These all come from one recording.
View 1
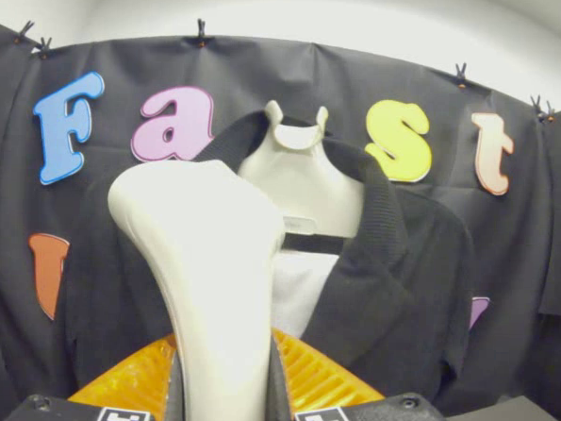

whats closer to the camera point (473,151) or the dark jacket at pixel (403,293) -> The dark jacket at pixel (403,293)
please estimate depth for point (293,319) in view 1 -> Approximately 22.2 cm
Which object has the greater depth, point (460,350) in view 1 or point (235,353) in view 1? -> Point (460,350) in view 1
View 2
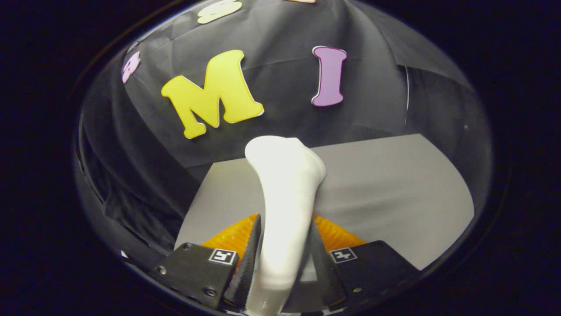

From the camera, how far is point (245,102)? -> Approximately 42.6 cm
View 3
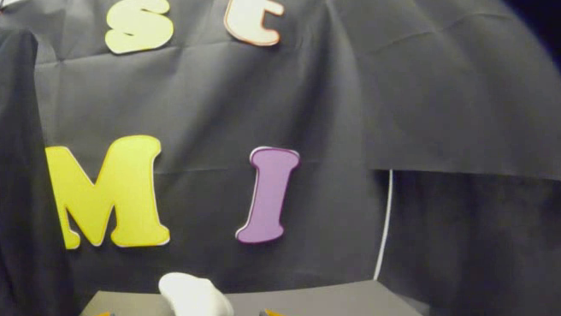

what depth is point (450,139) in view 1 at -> Approximately 72.8 cm
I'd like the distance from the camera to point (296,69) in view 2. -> Approximately 38.8 cm
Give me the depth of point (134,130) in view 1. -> Approximately 68.5 cm
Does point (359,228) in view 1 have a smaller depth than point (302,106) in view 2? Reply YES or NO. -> YES
